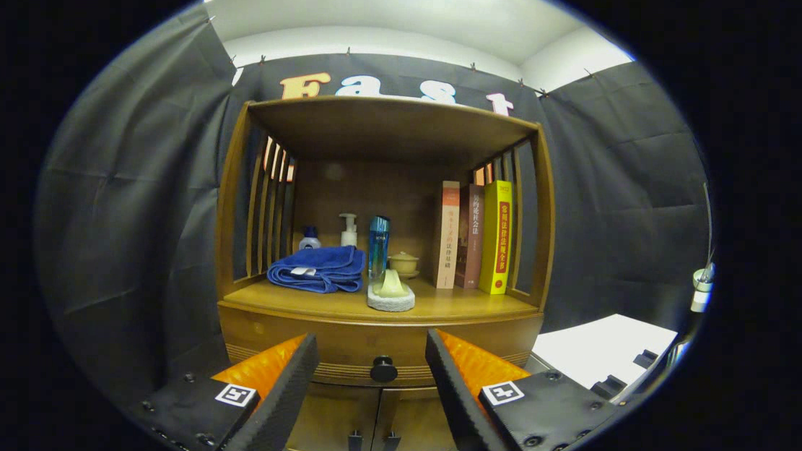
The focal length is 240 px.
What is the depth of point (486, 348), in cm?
31.5
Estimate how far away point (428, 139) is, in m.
0.485
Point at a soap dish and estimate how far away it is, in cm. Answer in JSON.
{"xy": [390, 295], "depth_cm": 35.2}
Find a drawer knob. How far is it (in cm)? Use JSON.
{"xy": [384, 370], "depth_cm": 28.1}
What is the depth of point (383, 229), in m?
0.626
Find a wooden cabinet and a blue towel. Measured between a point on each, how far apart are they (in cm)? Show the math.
Wooden cabinet: at (381, 335), depth ≈ 31.4 cm
Blue towel: at (319, 268), depth ≈ 45.6 cm
Gap in the image plane ≈ 15.0 cm
Depth gap = 45.6 - 31.4 = 14.2 cm
Total distance = sqrt(gap in the image plane^2 + depth gap^2) = sqrt(15.0^2 + 14.2^2) = 20.7 cm
